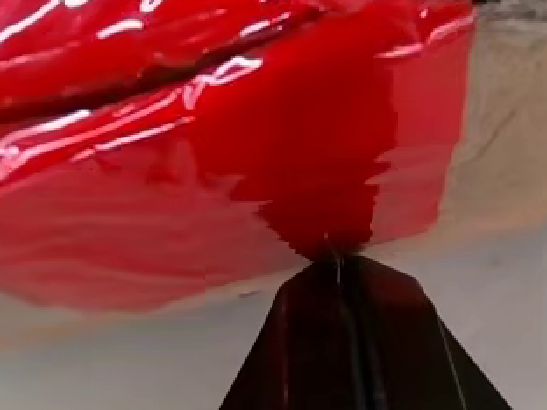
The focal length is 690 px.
### depth from camera for the red tape at (179, 121)
Answer in inches.
Roughly 2.2 in.

### what depth is the spot at pixel (260, 20) at
Answer in inches.
Roughly 2.1 in.

### Check whether the distance from the camera to the spot at pixel (342, 296) exceeds 7 in. Reply YES or NO.
NO.

### What's the distance from my viewpoint to the spot at pixel (279, 30)? Answer in inches.
Roughly 2.1 in.

### Q: distance between the spot at pixel (486, 141) and the red tape at (179, 121)? Answer in inches.
Roughly 1.2 in.

### Find the depth of the spot at pixel (486, 141). Answer in inches.
Roughly 2.7 in.

### Depth of the spot at pixel (446, 125) from the viewer? Answer in inches.
Roughly 2.4 in.

### Quick one: depth of the spot at pixel (207, 263)? Answer in inches.
Roughly 3.1 in.

